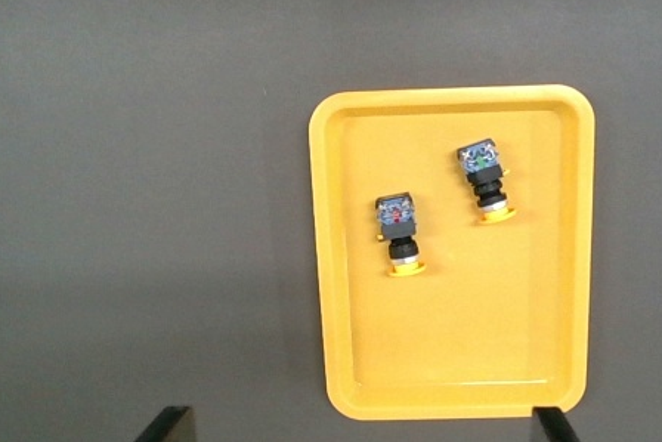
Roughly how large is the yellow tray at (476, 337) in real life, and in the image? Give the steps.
Real size ~ 33.1 cm
Opposite edges: (450, 90), (460, 418)
Apparent size = sqrt((460 - 450)**2 + (418 - 90)**2) = 328 px
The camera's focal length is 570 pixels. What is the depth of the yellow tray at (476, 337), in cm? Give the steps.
Distance = focal length * real size / apparent size = 570 * 33.1 / 328 = 57.5 cm
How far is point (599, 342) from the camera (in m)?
0.598
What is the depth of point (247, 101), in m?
0.561
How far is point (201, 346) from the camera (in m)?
0.615
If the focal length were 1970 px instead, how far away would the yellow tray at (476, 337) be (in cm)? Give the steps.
Distance = focal length * real size / apparent size = 1970 * 33.1 / 328 = 198.8 cm
